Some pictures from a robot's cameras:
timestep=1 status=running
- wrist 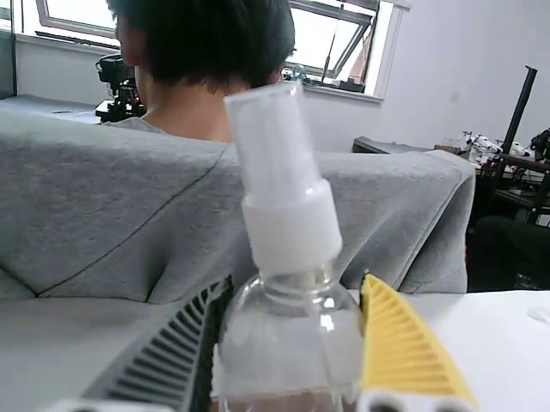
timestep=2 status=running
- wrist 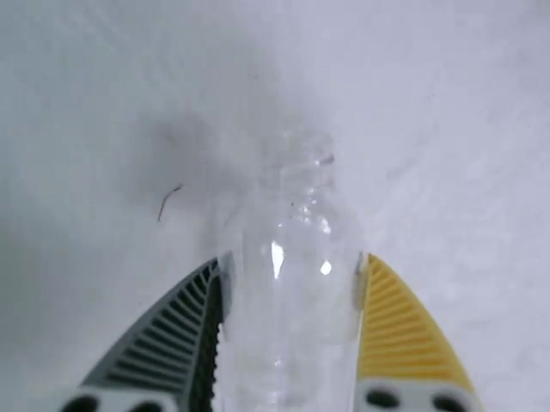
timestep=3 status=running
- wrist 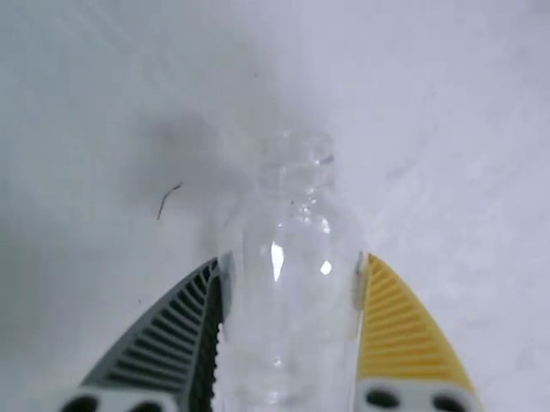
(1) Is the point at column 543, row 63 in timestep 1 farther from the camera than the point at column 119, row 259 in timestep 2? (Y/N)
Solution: Y
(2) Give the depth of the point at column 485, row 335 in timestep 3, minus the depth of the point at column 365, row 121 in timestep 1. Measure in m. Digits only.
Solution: -2.15
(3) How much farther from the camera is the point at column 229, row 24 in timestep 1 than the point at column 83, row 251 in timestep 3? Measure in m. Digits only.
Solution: 0.23
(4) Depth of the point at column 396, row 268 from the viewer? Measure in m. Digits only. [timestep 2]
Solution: 0.15
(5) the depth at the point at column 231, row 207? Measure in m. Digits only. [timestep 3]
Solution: 0.14
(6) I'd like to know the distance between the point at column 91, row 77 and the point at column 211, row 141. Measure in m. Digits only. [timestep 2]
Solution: 0.04
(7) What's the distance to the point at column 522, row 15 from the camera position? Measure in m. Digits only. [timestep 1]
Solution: 2.25
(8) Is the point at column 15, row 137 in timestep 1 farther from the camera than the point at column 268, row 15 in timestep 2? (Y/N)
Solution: Y
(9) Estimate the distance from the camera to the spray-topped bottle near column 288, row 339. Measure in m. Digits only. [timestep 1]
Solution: 0.12
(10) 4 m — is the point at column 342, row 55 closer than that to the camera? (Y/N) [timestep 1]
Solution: Y
